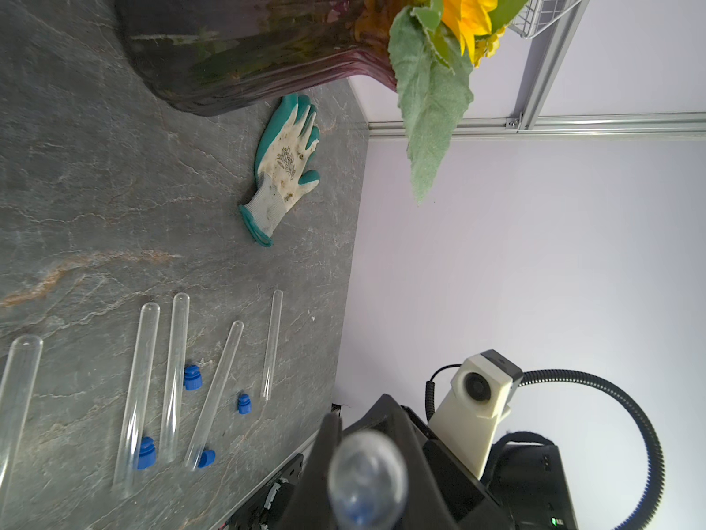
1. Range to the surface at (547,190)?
0.695 metres
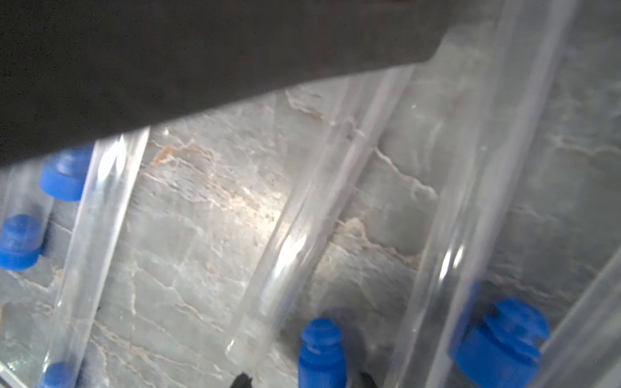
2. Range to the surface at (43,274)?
0.140 metres
